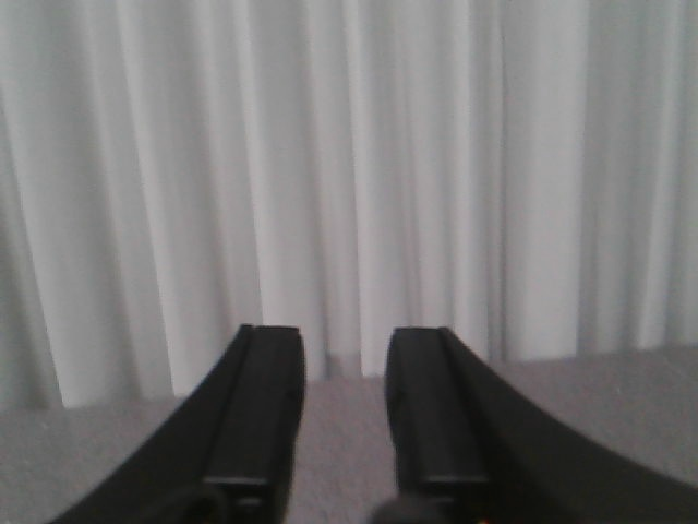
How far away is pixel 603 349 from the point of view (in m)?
0.781

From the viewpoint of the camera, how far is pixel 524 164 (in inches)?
27.89

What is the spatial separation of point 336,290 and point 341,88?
0.906ft

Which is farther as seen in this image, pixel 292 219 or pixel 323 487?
pixel 292 219

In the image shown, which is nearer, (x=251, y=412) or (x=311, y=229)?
(x=251, y=412)

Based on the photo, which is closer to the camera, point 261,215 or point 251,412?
point 251,412

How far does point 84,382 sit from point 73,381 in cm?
1.4

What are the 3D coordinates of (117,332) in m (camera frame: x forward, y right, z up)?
(0.758, -0.328, -0.133)

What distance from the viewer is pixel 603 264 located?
75.2 centimetres

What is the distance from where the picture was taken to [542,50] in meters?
0.673

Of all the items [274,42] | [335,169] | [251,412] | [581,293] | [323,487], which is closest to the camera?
[251,412]

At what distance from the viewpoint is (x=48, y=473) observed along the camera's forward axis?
60.5 centimetres

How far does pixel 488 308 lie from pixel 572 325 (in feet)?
0.381

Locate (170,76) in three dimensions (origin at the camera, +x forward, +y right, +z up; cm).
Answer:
(65.8, -21.9, 19.7)

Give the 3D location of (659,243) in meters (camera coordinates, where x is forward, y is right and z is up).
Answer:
(0.728, 0.417, -0.008)

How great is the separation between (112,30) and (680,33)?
70.4cm

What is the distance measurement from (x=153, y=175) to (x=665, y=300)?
71.6 cm

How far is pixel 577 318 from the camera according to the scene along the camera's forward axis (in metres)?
0.747

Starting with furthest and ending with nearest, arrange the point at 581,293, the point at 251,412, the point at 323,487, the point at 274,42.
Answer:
the point at 581,293, the point at 274,42, the point at 323,487, the point at 251,412

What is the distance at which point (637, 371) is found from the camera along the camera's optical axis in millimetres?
712

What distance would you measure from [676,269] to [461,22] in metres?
0.457

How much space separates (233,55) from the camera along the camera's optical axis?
0.661 metres

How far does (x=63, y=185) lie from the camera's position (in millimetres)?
679
